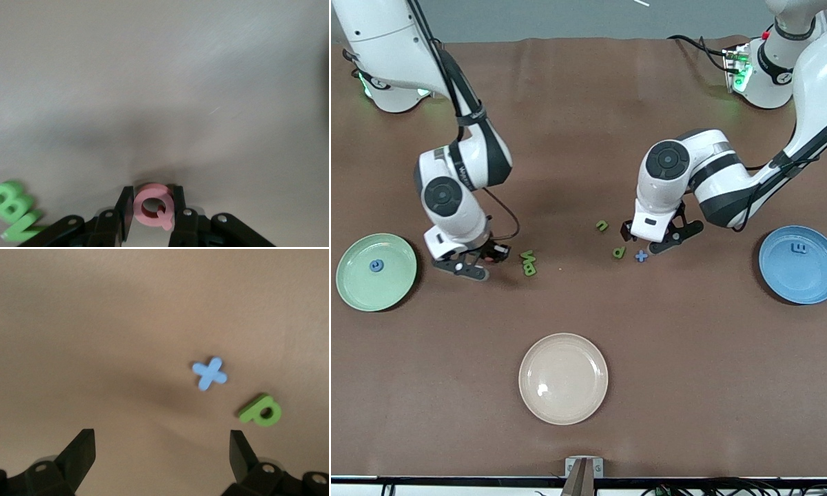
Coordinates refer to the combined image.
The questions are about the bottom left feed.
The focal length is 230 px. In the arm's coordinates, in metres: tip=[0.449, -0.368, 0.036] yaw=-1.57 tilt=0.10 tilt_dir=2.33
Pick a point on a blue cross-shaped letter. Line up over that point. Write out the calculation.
Blue cross-shaped letter: at (209, 373)
Where the gripper would land: (169, 417)
Offset right in the picture ≈ 0.036 m
Offset up in the picture ≈ 0.042 m
Picture right, in the arm's axes = (cos(yaw), sin(yaw)) = (cos(-1.57), sin(-1.57)) = (0.001, -1.000)
Picture up, in the arm's axes = (-sin(yaw), cos(yaw)) = (1.000, 0.001)
Move = offset right · picture right + offset up · picture up = 0.036 · (0.001, -1.000) + 0.042 · (1.000, 0.001) = (0.042, -0.036) m
Goal = tip + move = (0.449, -0.368) + (0.042, -0.036) = (0.491, -0.404) m
Distance to move = √(0.042² + (-0.036)²) = 0.055 m
Lined up before moving (within 0.02 m)? 0.055 ≥ 0.02, so no
